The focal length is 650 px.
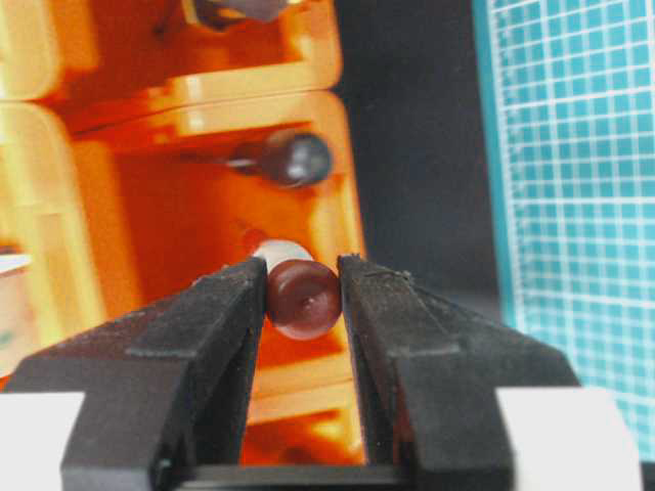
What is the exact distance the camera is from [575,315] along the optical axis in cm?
33.4

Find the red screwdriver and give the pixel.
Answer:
[304, 298]

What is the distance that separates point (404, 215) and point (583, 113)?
0.136 metres

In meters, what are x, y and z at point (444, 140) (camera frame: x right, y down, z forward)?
(0.075, -0.059, 0.380)

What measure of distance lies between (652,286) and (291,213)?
17.2cm

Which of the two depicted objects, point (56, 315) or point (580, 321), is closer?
point (56, 315)

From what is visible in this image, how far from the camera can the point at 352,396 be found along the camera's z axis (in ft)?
0.783

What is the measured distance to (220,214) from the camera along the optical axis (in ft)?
1.171

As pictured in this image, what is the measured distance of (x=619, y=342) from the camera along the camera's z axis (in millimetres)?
318

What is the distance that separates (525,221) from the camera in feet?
1.139

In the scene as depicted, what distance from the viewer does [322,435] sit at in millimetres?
273

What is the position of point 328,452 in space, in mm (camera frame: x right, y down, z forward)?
(5, 87, 268)

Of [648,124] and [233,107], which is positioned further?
[648,124]

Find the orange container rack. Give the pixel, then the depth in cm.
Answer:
[155,206], 36.0 cm

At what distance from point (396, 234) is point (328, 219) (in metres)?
0.198

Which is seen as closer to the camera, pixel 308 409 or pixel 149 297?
pixel 308 409

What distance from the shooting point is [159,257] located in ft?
1.193

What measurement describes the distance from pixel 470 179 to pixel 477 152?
16 mm

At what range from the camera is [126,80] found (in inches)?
13.76
